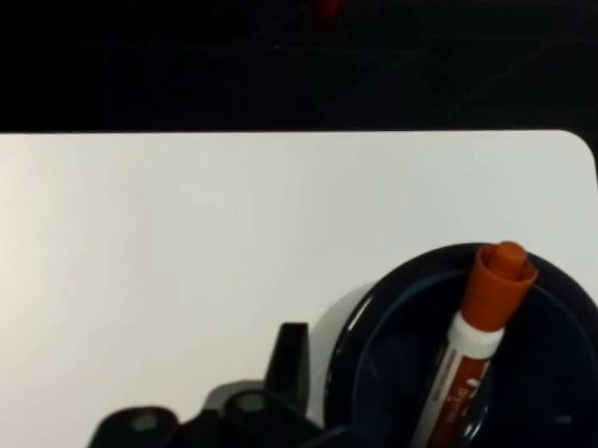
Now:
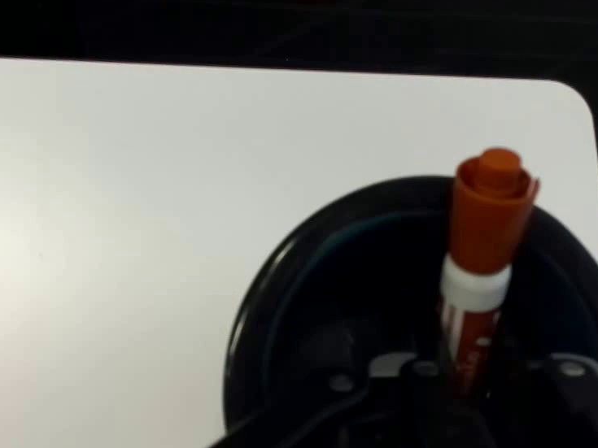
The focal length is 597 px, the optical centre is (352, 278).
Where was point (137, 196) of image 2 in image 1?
[216, 248]
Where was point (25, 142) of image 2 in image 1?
[120, 206]
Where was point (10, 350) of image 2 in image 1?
[122, 383]
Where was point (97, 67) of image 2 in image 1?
[175, 136]
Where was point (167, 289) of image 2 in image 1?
[244, 326]
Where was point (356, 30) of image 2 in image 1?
[344, 15]
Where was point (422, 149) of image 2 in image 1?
[448, 196]
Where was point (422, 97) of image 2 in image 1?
[447, 150]
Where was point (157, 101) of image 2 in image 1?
[227, 164]
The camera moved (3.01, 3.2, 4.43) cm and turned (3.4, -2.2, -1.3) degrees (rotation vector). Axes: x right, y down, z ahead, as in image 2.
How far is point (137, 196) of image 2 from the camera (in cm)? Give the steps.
Same point in image 1: (216, 248)
Lens distortion: small
Corrected for the turn = (216, 248) rotated by (-3.4, 2.2, 1.3) degrees = (240, 281)
Disparity in x = 240 − 137 = 103 px
Pixels from centre = 240 − 352 = -112 px
Depth = (focal length × move right − pixels from centre × move ahead) / disparity = (597 × 3.01 − (-112) × 4.43) / 103 = (1796.97 − (-496.16)) / 103 = 2293.13 / 103 = 22.3 cm
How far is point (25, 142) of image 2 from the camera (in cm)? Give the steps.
Same point in image 1: (120, 206)
Lens distortion: small
Corrected for the turn = (120, 206) rotated by (-3.4, 2.2, 1.3) degrees = (148, 238)
Disparity in x = 148 − 25 = 123 px
Pixels from centre = 148 − 352 = -204 px
Depth = (focal length × move right − pixels from centre × move ahead) / disparity = (597 × 3.01 − (-204) × 4.43) / 123 = (1796.97 − (-903.72)) / 123 = 2700.69 / 123 = 22.0 cm
